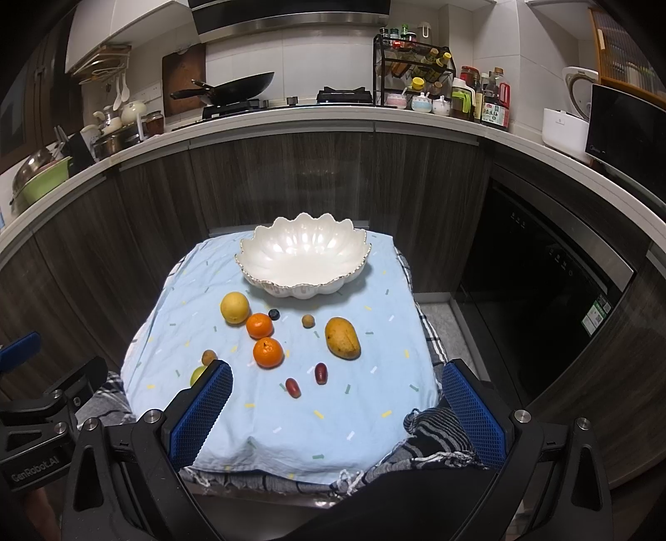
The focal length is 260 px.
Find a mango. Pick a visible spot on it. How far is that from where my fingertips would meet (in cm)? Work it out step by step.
Where the fingertips would meet: at (339, 357), depth ≈ 12.9 cm
Mango: at (342, 337), depth ≈ 38.9 cm
Ahead = object depth - fingertip depth = 38.9 - 12.9 = 26.0 cm
Right of the fingertips ≈ 0.8 cm
Down from the fingertips ≈ 4.2 cm
Total distance = √(ahead² + right² + down²) = √(26.0² + 0.8² + 4.2²) = 26.3 cm
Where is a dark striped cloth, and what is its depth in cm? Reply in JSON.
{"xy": [437, 437], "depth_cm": 23.4}
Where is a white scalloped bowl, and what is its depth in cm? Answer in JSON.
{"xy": [304, 260], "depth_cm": 59.1}
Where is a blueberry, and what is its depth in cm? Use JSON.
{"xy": [274, 314], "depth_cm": 45.4}
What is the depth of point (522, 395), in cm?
55.9
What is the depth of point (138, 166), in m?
0.639
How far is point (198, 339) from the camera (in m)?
0.413
